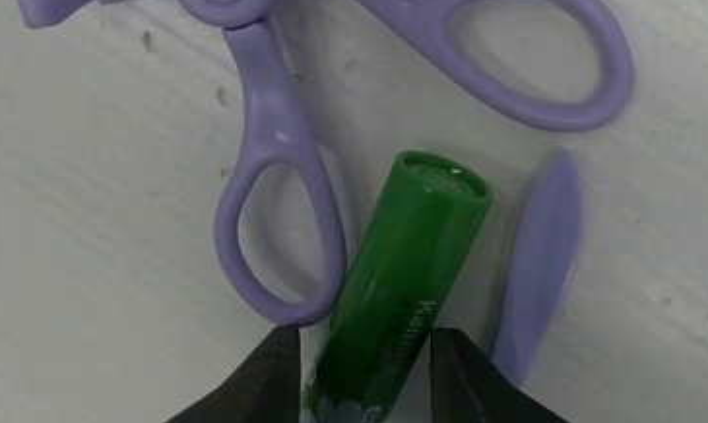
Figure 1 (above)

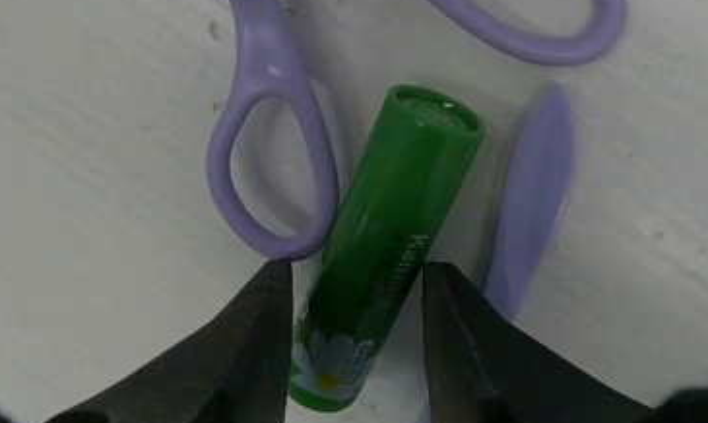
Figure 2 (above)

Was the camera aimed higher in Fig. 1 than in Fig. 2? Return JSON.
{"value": "yes"}
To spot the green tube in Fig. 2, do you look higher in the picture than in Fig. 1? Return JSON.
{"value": "yes"}
